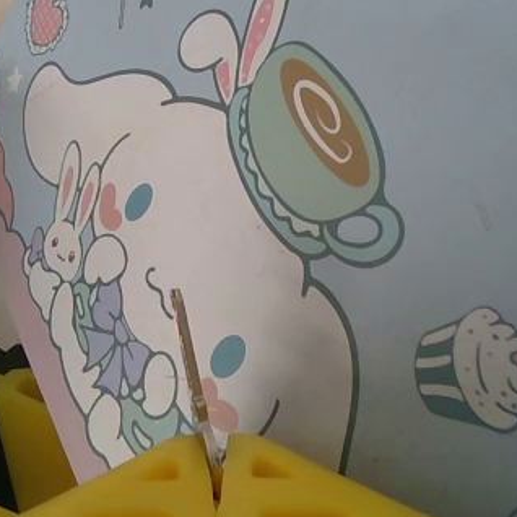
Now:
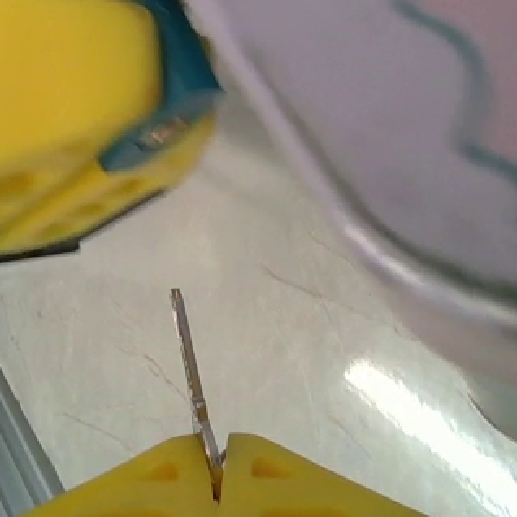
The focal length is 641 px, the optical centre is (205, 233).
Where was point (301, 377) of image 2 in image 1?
out of view
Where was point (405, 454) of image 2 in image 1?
out of view
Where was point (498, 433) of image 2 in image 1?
out of view
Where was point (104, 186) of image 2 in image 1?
out of view
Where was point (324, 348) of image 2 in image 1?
out of view
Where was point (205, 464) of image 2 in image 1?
on the gripper
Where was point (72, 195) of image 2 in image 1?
out of view
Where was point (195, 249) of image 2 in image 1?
out of view
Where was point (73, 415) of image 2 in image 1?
out of view
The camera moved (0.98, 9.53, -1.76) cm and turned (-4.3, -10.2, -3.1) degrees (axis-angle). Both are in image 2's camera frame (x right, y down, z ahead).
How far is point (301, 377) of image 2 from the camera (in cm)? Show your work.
In image 1: out of view, so can't triangulate
Depth: about 19.8 cm
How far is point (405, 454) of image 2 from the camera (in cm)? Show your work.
In image 1: out of view, so can't triangulate
Depth: about 16.8 cm
